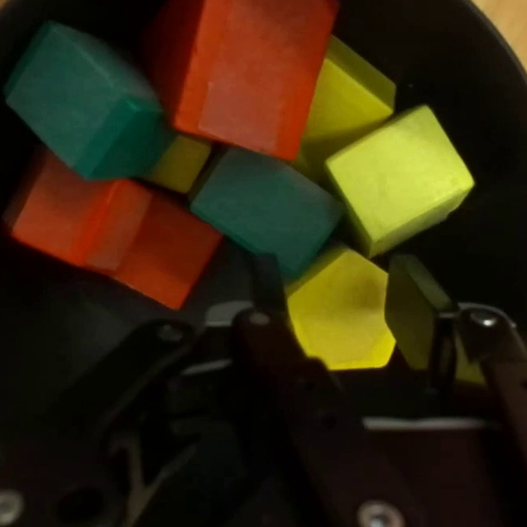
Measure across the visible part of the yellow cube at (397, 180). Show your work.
True span ≈ 3.4 cm
Opposite edges: (347, 208), (454, 149)
Apparent span = √((454 - 347)² + (208 - 149)²) = 122 px
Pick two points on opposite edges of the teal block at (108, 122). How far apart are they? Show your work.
True span ≈ 4.3 cm
Opposite edges: (24, 54), (156, 160)
Apparent span = √((156 - 24)² + (160 - 54)²) = 169 px
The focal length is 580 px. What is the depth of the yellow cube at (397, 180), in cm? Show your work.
Distance = focal length × true span / apparent span = 580 × 3.4 / 122 = 16.2 cm
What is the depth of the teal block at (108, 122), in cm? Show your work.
Distance = focal length × true span / apparent span = 580 × 4.3 / 169 = 14.8 cm
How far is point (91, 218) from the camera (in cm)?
16.2
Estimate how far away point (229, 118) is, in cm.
15.0
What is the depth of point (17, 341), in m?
0.179
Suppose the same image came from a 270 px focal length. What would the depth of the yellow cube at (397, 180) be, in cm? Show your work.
Distance = focal length × true span / apparent span = 270 × 3.4 / 122 = 7.5 cm
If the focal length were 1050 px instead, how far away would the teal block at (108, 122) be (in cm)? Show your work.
Distance = focal length × true span / apparent span = 1050 × 4.3 / 169 = 26.7 cm
